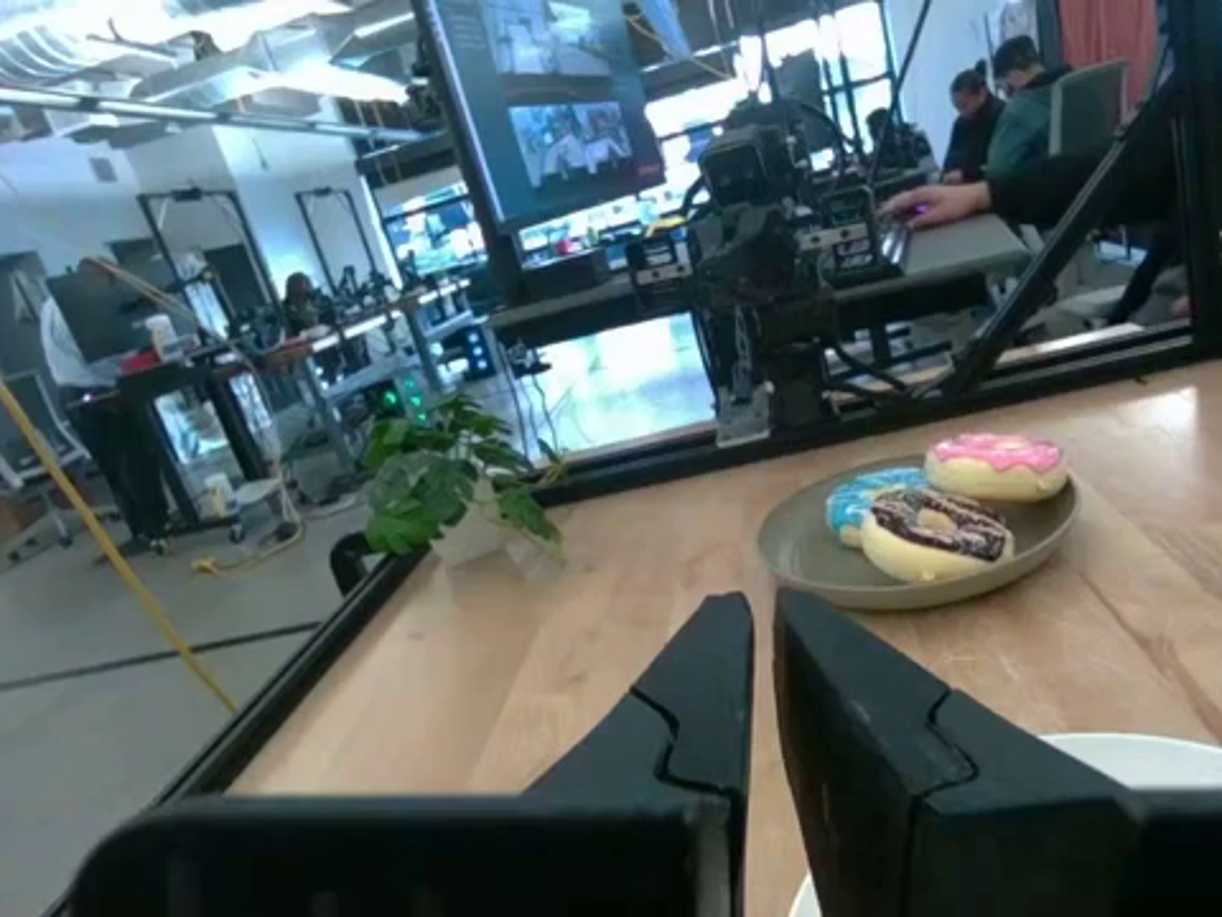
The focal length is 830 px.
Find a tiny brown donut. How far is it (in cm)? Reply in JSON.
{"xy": [933, 536], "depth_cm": 44.0}
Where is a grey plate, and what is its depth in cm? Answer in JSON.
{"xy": [818, 551], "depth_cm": 52.4}
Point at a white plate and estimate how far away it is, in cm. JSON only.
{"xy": [1154, 762], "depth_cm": 28.7}
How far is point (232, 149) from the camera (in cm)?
476.4
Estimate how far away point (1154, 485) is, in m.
0.504
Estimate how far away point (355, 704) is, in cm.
51.2
